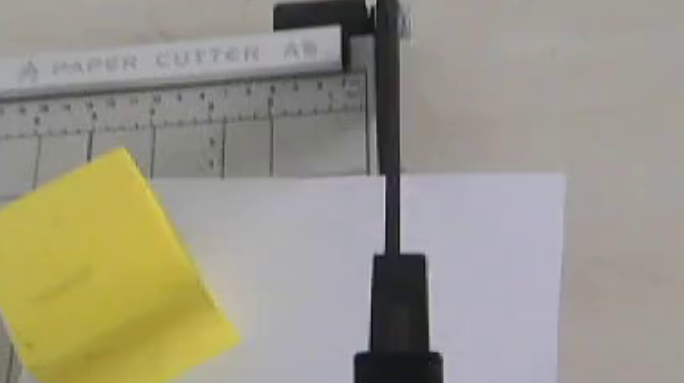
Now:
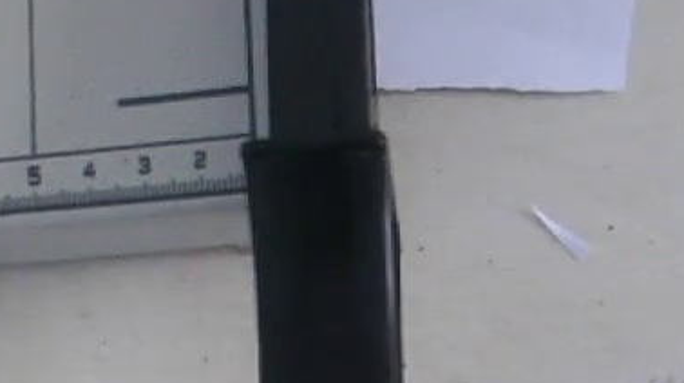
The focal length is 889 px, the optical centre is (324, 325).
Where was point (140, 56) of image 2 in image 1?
out of view
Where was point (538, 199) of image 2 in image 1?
out of view
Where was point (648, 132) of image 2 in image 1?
out of view
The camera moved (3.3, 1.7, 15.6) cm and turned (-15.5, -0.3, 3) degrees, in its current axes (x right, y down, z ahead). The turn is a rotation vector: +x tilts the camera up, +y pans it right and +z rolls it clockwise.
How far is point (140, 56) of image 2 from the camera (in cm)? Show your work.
Same point in image 1: out of view, so can't triangulate
Estimated depth ≈ 15.4 cm
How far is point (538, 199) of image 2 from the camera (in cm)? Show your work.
Same point in image 1: out of view, so can't triangulate
Estimated depth ≈ 17.7 cm
